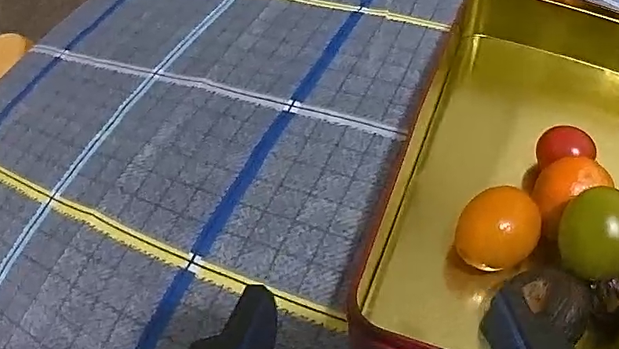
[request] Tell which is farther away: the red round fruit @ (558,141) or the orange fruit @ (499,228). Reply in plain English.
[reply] From the camera's viewpoint, the farther of the red round fruit @ (558,141) and the orange fruit @ (499,228) is the red round fruit.
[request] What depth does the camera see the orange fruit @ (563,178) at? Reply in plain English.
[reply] Seen from the camera, the orange fruit @ (563,178) lies at a depth of 7.8 inches.
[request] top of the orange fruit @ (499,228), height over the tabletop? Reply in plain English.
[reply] The top of the orange fruit @ (499,228) is 1.3 inches above the tabletop.
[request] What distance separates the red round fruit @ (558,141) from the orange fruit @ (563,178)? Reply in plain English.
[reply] The distance separating the red round fruit @ (558,141) and the orange fruit @ (563,178) is roughly 1.3 inches.
